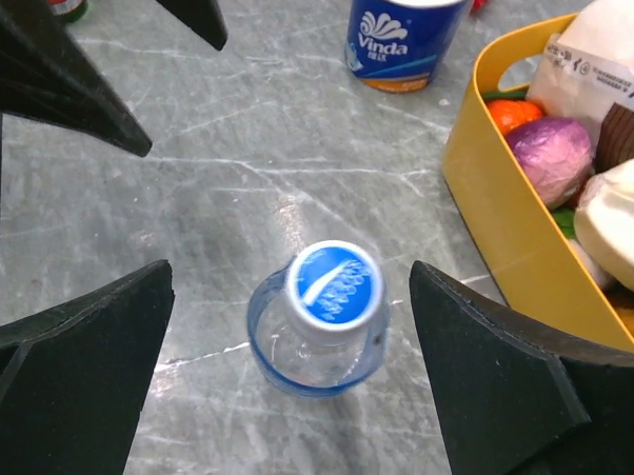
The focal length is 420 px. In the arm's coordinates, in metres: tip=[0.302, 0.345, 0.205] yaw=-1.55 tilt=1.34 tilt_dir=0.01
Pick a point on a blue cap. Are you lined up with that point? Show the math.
Blue cap: pixel (334, 283)
Where the gripper would land if lowered vertically: (289, 271)
Offset right in the image ≈ 0.014 m
Offset up in the image ≈ -0.011 m
Image right, in the arm's axes = (cos(yaw), sin(yaw)) = (cos(-1.55), sin(-1.55)) = (0.021, -1.000)
Image up, in the arm's axes = (-sin(yaw), cos(yaw)) = (1.000, 0.021)
Move = offset right × image right + offset up × image up = 0.014 × (0.021, -1.000) + (-0.011) × (1.000, 0.021) = (-0.011, -0.014) m
Goal = tip + move = (0.302, 0.345) + (-0.011, -0.014) = (0.291, 0.331) m
Length of the move = √((-0.011)² + (-0.014)²) = 0.018 m
Lined up (within 0.02 m)? 0.018 < 0.02, so yes
